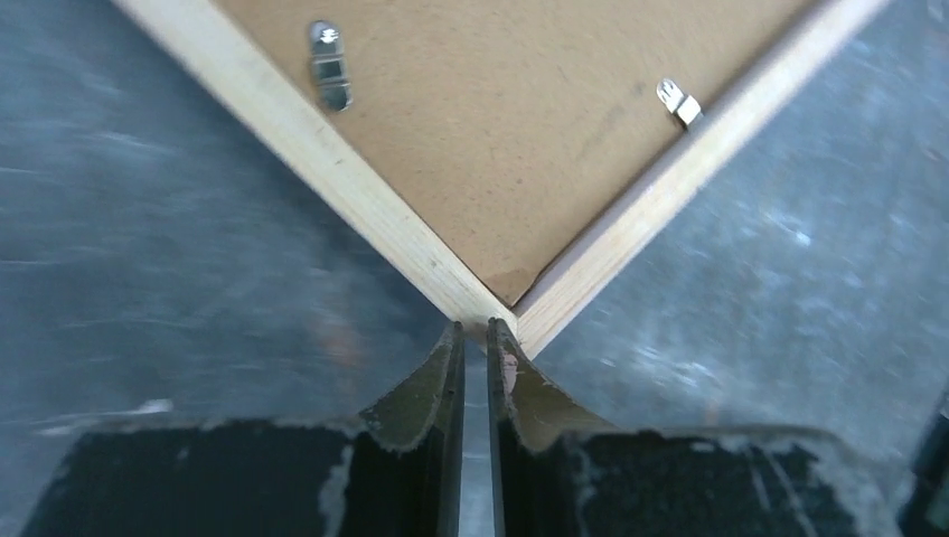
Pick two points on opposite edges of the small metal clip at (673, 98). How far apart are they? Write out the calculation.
Physical span ≈ 1.9 cm
Edges: (658, 84), (696, 119)
Apparent span = √((696 − 658)² + (119 − 84)²) = 52 px
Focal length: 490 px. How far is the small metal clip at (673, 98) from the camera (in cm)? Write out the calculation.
Distance from the camera = focal length × physical span ÷ apparent span = 490 × 1.9 ÷ 52 = 17.9 cm
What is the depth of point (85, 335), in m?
0.13
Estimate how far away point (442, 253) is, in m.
0.13
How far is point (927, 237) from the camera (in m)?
0.24
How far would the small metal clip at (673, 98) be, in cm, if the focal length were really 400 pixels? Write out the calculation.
Distance from the camera = focal length × physical span ÷ apparent span = 400 × 1.9 ÷ 52 = 14.6 cm
